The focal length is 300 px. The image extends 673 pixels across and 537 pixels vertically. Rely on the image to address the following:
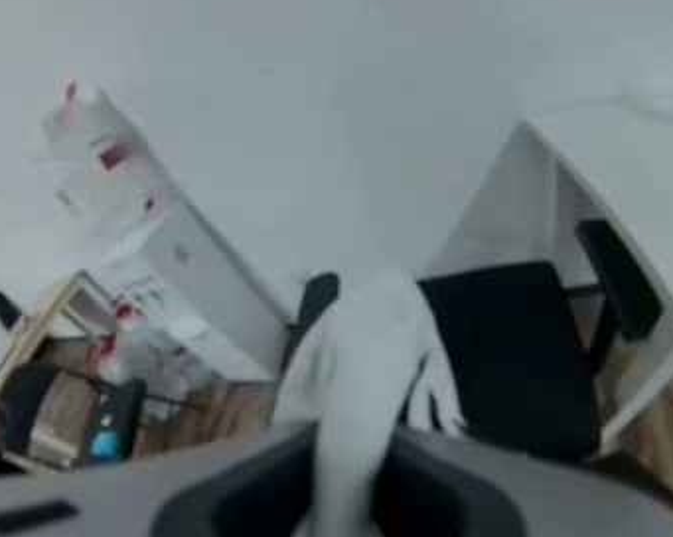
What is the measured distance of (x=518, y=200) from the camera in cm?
77.0

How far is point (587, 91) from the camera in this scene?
1.688 ft

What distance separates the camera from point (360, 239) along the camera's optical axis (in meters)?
1.002

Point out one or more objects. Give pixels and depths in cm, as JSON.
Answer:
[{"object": "chair", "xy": [516, 354], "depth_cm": 53.0}]

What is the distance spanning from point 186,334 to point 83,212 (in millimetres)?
616

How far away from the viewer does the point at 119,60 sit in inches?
26.91

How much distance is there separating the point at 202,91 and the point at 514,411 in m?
1.079

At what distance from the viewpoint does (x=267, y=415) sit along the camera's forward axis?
4.211 ft

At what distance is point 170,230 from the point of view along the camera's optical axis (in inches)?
37.39

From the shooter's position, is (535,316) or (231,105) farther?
(231,105)

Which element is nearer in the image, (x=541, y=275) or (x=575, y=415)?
(x=575, y=415)

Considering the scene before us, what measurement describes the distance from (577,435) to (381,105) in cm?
82.5

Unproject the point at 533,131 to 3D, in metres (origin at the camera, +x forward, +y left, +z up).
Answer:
(0.571, -0.453, 0.321)

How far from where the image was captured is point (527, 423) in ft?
1.436

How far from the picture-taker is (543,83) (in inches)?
21.30

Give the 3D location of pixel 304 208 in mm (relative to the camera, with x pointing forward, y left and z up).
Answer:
(954, 103, 197)

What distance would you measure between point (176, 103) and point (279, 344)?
1118 mm

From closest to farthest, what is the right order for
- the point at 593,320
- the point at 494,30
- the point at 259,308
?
the point at 494,30, the point at 593,320, the point at 259,308
